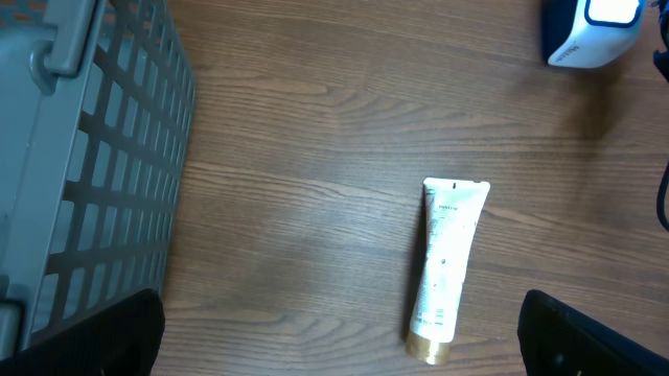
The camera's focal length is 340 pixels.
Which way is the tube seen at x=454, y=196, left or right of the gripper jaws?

Should be right.

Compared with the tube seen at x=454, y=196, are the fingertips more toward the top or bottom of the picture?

The fingertips are closer to the bottom edge than the tube seen at x=454, y=196.

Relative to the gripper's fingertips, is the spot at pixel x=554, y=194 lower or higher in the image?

In the image, the spot at pixel x=554, y=194 appears higher than the gripper's fingertips.

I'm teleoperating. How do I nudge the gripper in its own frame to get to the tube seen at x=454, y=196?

Move the gripper 138 millimetres right, 112 millimetres down and 284 millimetres forward.

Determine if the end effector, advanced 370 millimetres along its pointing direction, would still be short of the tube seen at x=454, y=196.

no

